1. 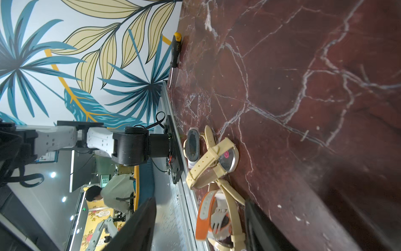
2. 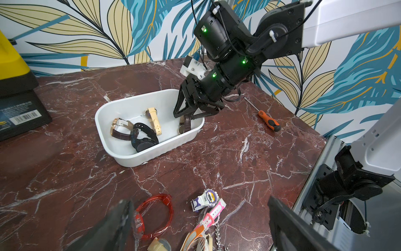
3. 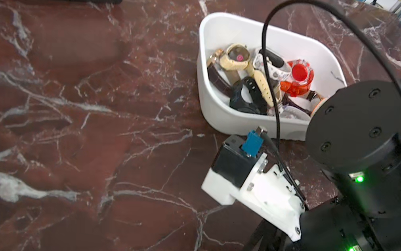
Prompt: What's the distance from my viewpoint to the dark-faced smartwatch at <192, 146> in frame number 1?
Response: 21.7cm

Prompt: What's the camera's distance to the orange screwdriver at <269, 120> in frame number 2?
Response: 52.7cm

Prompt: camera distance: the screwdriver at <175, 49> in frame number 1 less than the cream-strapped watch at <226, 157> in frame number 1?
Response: nope

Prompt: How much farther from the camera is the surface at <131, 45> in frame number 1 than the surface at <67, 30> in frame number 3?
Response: 9.6cm

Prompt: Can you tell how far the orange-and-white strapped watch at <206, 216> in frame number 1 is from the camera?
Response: 13.9cm

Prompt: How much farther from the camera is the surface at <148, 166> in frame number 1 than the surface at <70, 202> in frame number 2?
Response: 44.4cm

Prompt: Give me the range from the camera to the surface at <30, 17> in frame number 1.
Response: 37.6cm

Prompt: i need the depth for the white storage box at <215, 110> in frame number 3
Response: 33.9cm

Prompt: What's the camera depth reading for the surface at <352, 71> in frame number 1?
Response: 8.7cm

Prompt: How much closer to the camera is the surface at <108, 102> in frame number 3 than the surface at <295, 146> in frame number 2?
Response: 14.4cm

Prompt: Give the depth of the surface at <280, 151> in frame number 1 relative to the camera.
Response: 12.6cm

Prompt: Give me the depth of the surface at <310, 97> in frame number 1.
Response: 10.7cm

